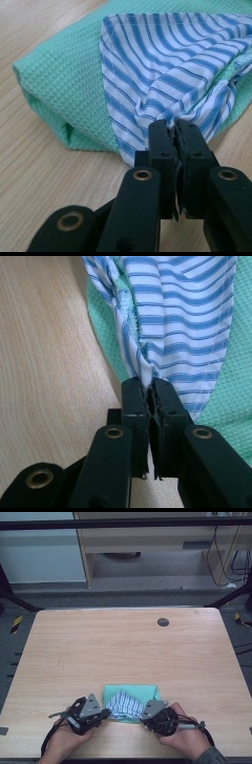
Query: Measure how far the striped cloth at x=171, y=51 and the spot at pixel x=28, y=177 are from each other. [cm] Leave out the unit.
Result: 11.3
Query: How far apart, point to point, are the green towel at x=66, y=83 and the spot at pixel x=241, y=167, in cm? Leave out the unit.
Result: 10.2
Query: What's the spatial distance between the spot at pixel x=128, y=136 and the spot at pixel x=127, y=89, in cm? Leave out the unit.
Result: 2.6
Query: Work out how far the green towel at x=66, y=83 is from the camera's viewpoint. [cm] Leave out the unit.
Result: 11.5
